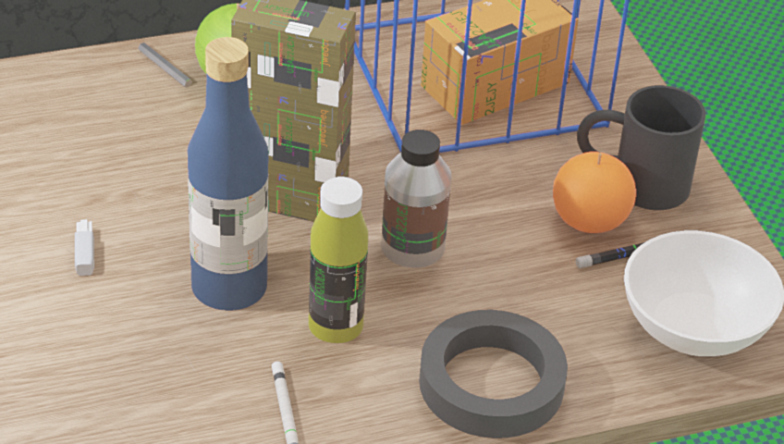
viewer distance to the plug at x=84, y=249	151 centimetres
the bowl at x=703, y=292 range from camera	152 centimetres
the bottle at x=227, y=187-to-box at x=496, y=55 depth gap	24 centimetres
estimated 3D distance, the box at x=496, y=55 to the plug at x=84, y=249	39 centimetres
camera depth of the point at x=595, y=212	154 centimetres
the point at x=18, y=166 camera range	161 centimetres
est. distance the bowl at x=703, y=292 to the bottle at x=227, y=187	40 centimetres
